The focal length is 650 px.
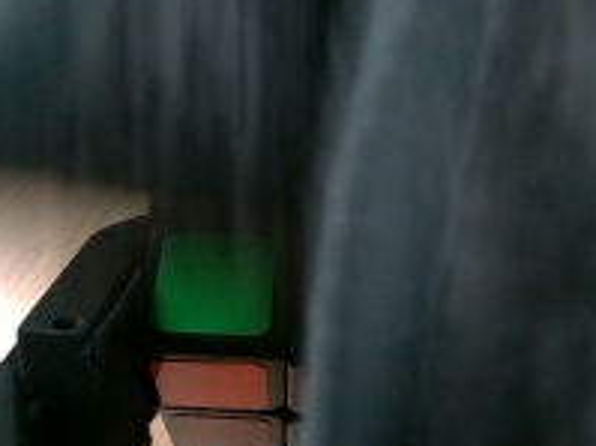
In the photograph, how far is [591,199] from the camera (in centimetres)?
6.2

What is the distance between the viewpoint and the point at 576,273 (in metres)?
0.062

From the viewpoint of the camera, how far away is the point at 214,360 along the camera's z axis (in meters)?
0.090

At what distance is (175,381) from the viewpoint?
0.094 metres

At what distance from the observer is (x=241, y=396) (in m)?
0.094

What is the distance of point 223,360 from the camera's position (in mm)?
90

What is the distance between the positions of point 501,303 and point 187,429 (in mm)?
59

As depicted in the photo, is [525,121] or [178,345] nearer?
[525,121]

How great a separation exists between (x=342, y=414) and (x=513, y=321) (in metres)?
0.019

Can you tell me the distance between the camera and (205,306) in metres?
0.090

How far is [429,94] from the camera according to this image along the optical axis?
6.1cm

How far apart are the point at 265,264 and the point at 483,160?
0.039 m

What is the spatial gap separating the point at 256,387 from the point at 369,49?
52 mm

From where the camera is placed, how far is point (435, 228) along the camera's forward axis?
0.202 feet

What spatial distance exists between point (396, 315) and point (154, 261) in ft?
0.146

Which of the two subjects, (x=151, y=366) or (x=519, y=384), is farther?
(x=151, y=366)

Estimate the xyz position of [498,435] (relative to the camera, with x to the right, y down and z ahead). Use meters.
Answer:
(0.020, 0.021, 0.064)

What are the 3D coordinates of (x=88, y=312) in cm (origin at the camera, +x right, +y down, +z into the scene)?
(-2.7, 1.2, 8.2)

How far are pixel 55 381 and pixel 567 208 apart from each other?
0.203 ft

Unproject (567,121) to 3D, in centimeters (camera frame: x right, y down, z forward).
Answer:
(2.5, -0.9, 6.1)
